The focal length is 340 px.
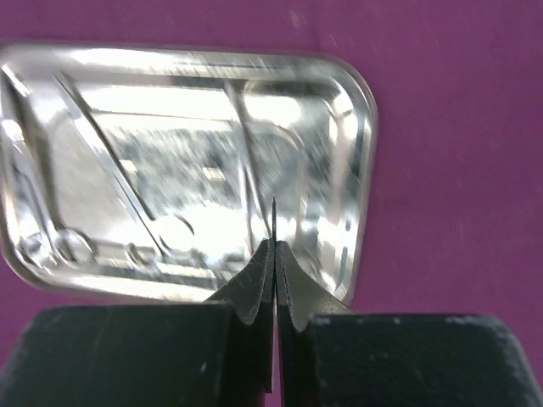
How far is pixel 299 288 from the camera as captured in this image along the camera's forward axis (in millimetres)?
90

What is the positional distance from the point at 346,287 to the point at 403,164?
0.09 m

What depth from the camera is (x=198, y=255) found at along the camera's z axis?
0.23 metres

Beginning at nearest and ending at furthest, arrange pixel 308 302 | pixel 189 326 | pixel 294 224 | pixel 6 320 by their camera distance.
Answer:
pixel 189 326
pixel 308 302
pixel 294 224
pixel 6 320

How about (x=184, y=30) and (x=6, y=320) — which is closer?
(x=184, y=30)

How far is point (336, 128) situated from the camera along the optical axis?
0.644 ft

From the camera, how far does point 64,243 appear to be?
0.780 ft

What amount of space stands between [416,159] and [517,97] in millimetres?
62

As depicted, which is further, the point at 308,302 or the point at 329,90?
the point at 329,90

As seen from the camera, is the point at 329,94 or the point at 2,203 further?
the point at 2,203

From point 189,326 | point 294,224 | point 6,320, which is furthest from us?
point 6,320

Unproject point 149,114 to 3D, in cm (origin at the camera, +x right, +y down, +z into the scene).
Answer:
(-8.0, -5.9, 20.7)

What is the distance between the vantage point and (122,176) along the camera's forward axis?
219 millimetres

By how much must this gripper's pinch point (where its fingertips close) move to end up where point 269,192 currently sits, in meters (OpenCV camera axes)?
(-0.004, -0.028, 0.062)

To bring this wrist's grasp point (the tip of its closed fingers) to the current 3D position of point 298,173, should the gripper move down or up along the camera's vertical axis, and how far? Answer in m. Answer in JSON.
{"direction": "up", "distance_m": 0.040}

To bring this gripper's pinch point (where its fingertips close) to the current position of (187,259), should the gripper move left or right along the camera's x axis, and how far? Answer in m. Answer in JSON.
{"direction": "left", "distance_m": 0.061}

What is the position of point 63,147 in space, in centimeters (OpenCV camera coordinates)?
(-14.3, -4.1, 21.9)

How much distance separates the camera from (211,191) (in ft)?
0.71

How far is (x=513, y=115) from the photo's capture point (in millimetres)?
184

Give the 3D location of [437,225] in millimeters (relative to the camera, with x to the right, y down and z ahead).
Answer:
(98, 11, 206)

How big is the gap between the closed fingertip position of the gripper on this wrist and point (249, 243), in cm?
7.5

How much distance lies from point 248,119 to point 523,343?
0.762ft

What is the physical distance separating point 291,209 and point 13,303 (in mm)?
234

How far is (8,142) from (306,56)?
20.3 centimetres

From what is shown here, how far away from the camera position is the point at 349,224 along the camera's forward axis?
0.692 feet

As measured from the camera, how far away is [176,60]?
197 mm

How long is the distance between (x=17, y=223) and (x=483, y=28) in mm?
320
